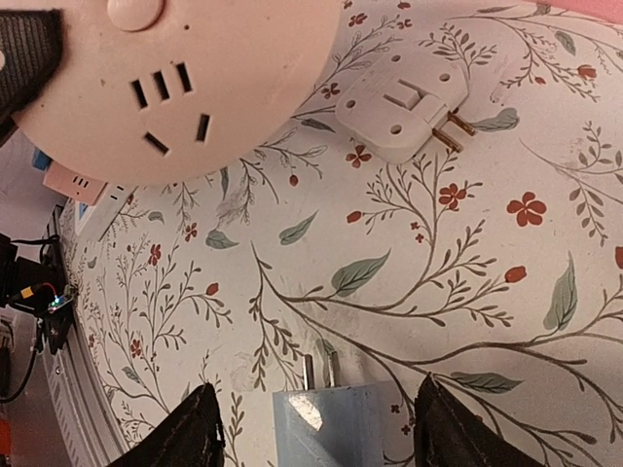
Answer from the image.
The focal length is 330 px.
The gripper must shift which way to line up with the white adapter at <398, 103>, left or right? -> Right.
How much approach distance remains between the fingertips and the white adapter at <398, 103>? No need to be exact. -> 4 in.
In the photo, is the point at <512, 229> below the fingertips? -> No.
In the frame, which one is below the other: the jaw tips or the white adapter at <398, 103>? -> The jaw tips.
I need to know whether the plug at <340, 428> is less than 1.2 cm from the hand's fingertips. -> No.
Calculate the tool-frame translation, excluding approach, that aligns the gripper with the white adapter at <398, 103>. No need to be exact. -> 2 in to the right, then 3 in up.
